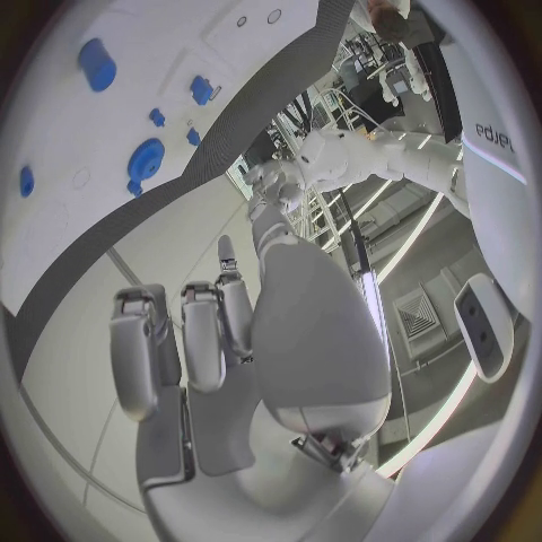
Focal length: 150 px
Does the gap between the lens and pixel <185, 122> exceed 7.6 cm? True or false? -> True.
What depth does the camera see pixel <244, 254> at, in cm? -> Approx. 128.5 cm.
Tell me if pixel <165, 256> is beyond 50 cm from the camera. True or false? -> True.
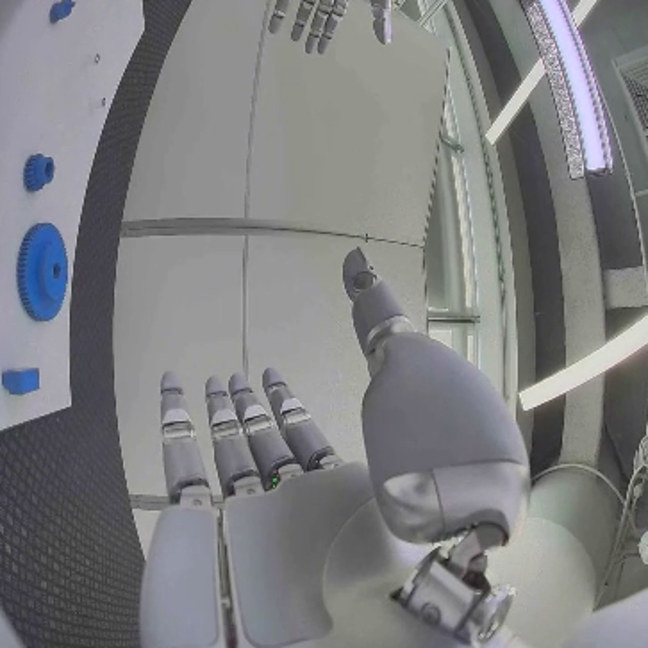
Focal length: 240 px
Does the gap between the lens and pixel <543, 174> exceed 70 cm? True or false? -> True.
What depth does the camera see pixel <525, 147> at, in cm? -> Approx. 142.2 cm.
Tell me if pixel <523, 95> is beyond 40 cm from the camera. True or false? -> True.
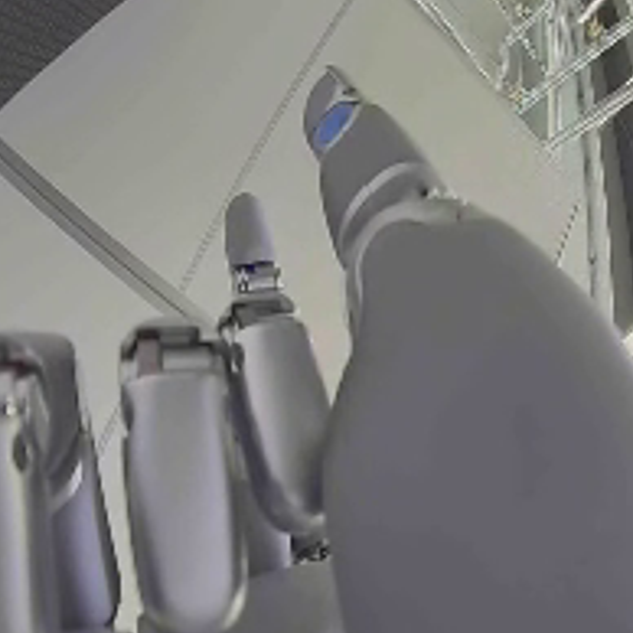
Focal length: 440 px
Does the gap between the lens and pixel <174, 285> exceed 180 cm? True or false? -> False.
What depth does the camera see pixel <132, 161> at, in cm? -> Approx. 98.4 cm.
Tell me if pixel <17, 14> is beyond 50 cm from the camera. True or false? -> False.
